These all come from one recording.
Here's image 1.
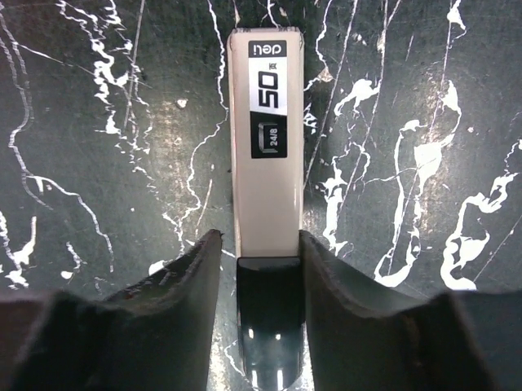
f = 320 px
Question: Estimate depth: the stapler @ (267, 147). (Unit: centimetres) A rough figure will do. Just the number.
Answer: 12

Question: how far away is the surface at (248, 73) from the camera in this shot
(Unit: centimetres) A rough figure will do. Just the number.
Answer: 12

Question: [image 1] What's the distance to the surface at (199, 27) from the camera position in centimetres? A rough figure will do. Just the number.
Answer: 14

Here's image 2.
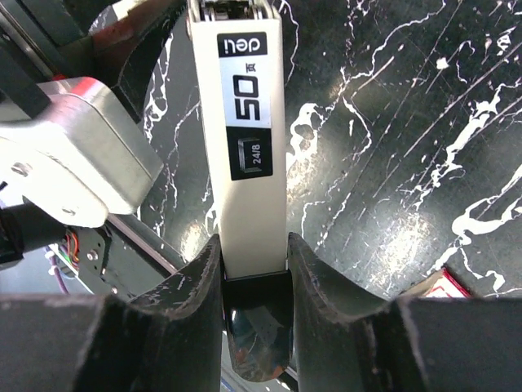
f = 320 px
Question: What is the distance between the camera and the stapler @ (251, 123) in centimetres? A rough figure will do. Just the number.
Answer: 10

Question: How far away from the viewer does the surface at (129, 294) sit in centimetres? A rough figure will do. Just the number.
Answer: 41

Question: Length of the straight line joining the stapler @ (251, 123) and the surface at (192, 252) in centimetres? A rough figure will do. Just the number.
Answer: 26

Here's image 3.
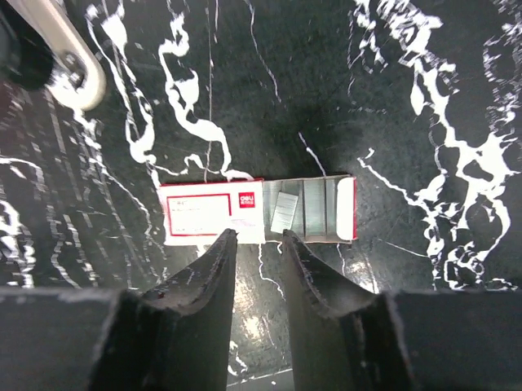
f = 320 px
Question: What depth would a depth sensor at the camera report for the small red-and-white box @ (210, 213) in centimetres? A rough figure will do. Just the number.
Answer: 20

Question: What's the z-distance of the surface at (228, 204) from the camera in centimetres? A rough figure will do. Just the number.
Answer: 20

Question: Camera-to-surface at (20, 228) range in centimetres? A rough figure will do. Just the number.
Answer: 24

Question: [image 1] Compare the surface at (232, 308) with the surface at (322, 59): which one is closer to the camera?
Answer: surface at (322, 59)

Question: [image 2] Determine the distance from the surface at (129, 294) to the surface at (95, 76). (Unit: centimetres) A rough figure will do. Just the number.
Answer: 32

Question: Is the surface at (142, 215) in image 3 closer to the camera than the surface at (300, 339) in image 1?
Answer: No.

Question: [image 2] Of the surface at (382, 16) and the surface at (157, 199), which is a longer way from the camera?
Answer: surface at (157, 199)

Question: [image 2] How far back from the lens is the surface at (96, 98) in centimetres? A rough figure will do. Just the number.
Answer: 9

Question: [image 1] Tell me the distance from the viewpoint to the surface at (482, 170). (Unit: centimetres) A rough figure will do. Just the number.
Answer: 16

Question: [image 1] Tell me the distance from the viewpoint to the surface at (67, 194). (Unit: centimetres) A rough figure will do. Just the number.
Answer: 17

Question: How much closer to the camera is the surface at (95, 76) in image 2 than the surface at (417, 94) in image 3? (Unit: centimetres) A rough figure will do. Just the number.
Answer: 3

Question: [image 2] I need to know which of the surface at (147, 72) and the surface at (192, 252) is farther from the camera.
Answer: surface at (192, 252)

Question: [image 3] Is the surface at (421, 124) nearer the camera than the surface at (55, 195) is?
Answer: Yes.

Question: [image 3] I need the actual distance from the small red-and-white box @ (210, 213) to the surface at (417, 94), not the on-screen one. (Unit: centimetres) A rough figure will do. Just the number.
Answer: 14

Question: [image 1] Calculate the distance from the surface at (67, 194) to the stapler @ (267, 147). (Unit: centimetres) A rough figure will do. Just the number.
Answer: 12

